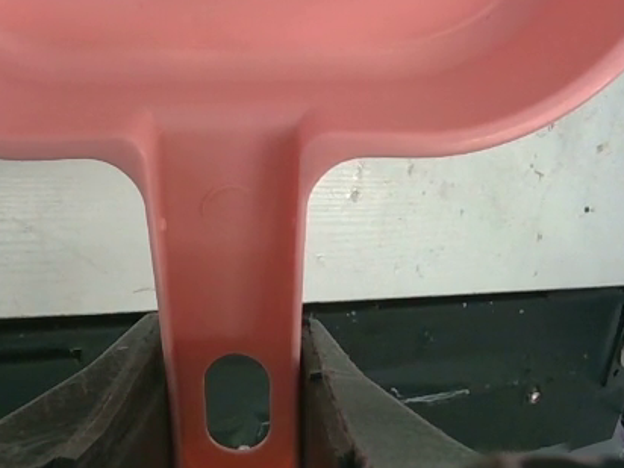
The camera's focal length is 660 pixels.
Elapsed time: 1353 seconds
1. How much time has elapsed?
The elapsed time is 1353 seconds.
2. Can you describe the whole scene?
A pinkish-red object with a wide upper part and a handle pointing down fills much of the view, and the handle has an oval hole near its end. Grey gripper fingers sit on either side of the handle at the bottom. Behind it is a marked, whitish surface with a dark greenish area below.
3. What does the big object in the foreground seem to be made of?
It seems to be made of smooth plastic.
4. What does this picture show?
It shows a pinkish-red, pan-like object with a handle, seen close up between the gripper's fingers above a scuffed white and dark surface.
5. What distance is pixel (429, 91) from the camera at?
~112 mm
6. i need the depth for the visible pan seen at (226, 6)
~113 mm
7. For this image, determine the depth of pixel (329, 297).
~349 mm
